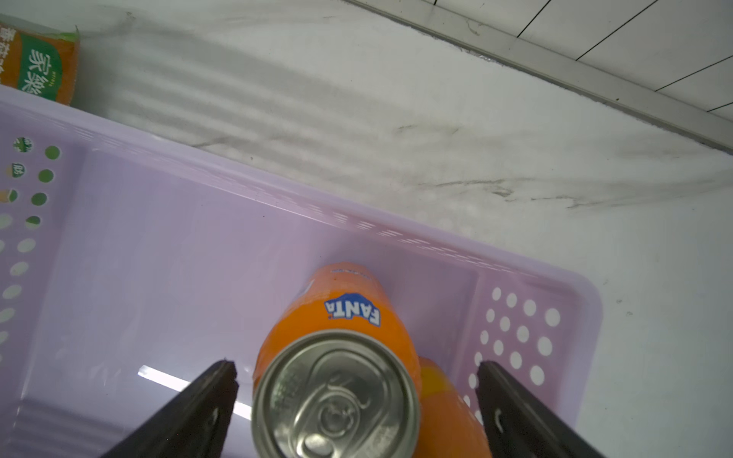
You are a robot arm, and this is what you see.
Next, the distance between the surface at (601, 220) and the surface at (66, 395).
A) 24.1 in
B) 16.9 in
B)
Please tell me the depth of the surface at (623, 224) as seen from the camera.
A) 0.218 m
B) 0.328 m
A)
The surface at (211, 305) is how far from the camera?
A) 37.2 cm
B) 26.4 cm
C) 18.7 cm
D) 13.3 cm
C)
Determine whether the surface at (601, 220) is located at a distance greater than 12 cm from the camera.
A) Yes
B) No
A)
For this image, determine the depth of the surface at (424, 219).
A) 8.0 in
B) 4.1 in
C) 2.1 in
A)
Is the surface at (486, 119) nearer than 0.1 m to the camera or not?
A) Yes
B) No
B)
